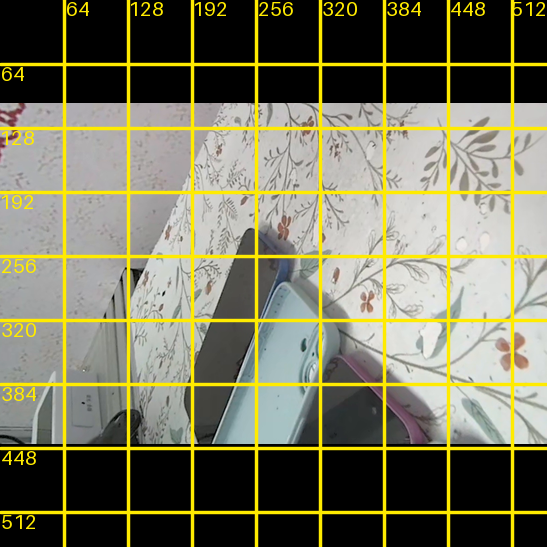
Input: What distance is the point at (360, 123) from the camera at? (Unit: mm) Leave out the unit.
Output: 279
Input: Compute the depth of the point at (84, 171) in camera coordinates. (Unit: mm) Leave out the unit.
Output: 574
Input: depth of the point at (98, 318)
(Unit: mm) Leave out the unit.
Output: 700
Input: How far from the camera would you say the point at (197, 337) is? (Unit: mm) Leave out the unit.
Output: 417
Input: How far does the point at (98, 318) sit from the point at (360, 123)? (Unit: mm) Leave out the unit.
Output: 537
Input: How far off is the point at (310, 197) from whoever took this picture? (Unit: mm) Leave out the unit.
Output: 311
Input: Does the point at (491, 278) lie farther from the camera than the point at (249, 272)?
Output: no
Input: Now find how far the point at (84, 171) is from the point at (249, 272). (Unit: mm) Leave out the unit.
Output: 333
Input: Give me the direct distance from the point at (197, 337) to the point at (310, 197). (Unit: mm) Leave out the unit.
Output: 172
